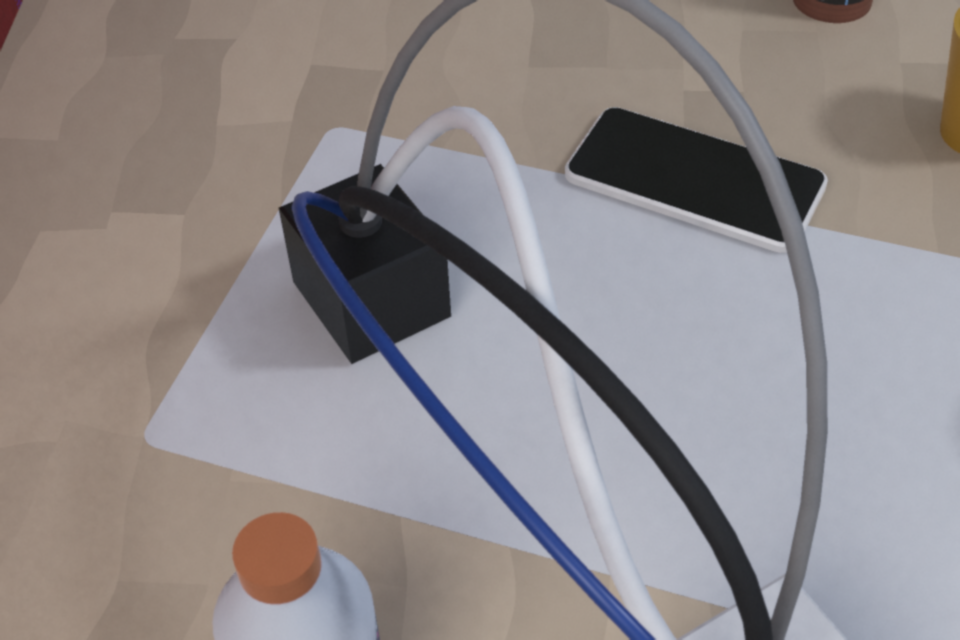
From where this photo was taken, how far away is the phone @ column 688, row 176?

80.3 cm

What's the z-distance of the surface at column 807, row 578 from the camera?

63.5 cm

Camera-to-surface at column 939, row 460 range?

67.6 cm

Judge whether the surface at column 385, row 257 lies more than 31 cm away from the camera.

yes

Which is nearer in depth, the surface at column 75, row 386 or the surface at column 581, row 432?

the surface at column 581, row 432

